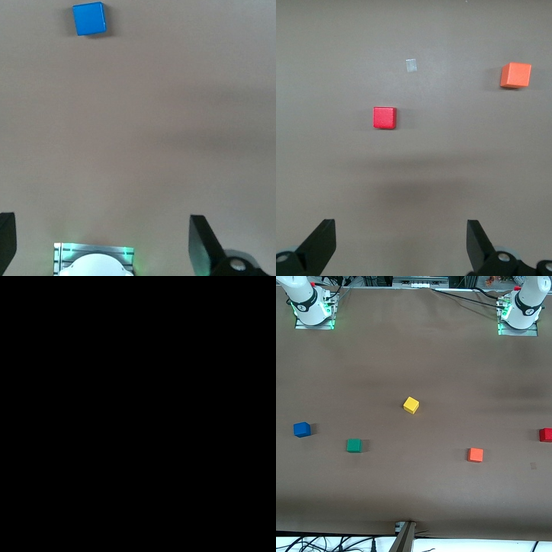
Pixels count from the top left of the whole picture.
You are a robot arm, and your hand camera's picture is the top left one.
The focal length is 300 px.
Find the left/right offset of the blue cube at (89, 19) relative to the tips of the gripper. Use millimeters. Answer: Left: 46 mm
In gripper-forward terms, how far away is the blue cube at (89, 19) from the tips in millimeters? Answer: 358 mm
